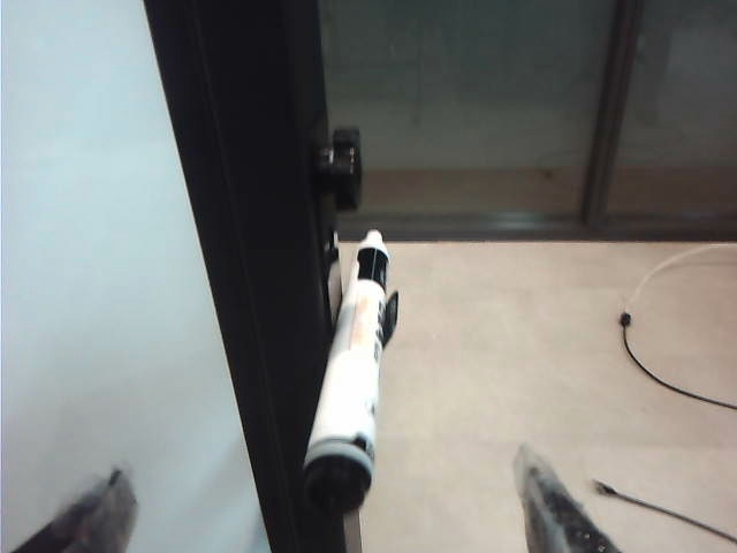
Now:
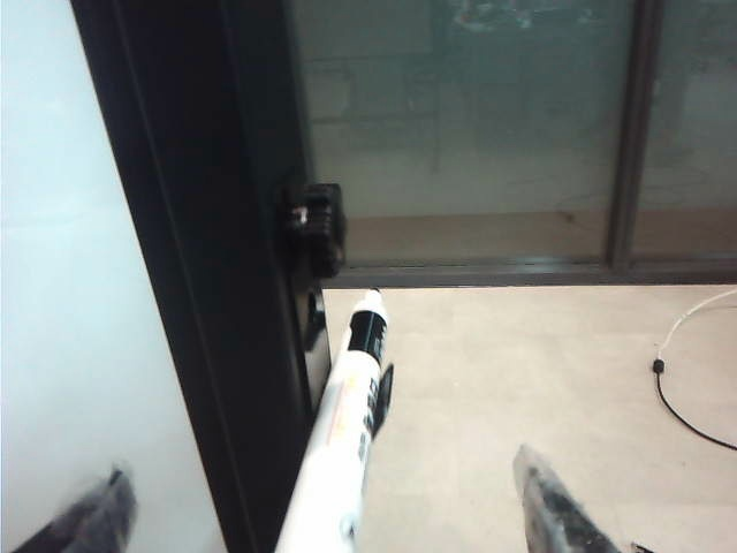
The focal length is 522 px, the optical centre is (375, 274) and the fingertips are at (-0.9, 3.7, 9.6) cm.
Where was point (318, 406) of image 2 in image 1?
[335, 322]
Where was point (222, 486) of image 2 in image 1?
[249, 402]
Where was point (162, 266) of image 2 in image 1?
[208, 199]
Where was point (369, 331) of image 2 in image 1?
[373, 264]
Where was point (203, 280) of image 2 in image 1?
[247, 213]
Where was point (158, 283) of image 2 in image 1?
[201, 218]
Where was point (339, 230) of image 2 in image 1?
[359, 172]
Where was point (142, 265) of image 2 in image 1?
[187, 203]
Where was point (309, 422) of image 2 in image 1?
[329, 333]
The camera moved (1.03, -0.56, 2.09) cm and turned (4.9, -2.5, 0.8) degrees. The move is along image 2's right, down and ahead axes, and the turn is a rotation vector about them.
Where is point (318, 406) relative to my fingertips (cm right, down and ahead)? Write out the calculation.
In image 1: (335, 322)
Lens distortion: small
With the camera's turn undone = (335, 322) rotated by (-4.9, 2.5, -0.8) degrees = (359, 368)
Disparity in x = 359 - 318 = 41 px
Pixels from centre = 359 - 375 = -16 px
Depth = (focal length · move right - pixels from centre · move ahead) / disparity = (522 · 1.03 - (-16) · 2.09) / 41 = (537.66 - (-33.44)) / 41 = 571.1 / 41 = 13.9 cm
Right of the camera = (x - centre x) · depth / focal length = (318 - 375) · 13.9 / 522 = -1.5 cm
Down from the camera = (y - centre y) · depth / focal length = (406 - 274) · 13.9 / 522 = 3.5 cm
From the fingertips = (right, down, depth) - fingertips = (-1.5, 3.5, 13.9) - (-0.9, 3.7, 9.6) = (-0.6, -0.2, 4.3) cm
If I closed now, would that point be between the fingertips? no
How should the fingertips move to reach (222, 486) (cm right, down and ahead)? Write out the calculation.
In image 1: (249, 402)
Lens distortion: small
With the camera's turn undone = (249, 402) rotated by (-4.9, 2.5, -0.8) degrees = (272, 451)
Disparity in x = 272 - 222 = 50 px
Pixels from centre = 272 - 375 = -103 px
Depth = (focal length · move right - pixels from centre · move ahead) / disparity = (522 · 1.03 - (-103) · 2.09) / 50 = (537.66 - (-215.27)) / 50 = 752.93 / 50 = 15.1 cm
Right of the camera = (x - centre x) · depth / focal length = (222 - 375) · 15.1 / 522 = -4.4 cm
Down from the camera = (y - centre y) · depth / focal length = (486 - 274) · 15.1 / 522 = 6.1 cm
From the fingertips = (right, down, depth) - fingertips = (-4.4, 6.1, 15.1) - (-0.9, 3.7, 9.6) = (-3.5, 2.4, 5.5) cm
If I closed now, would that point be between the fingertips? no
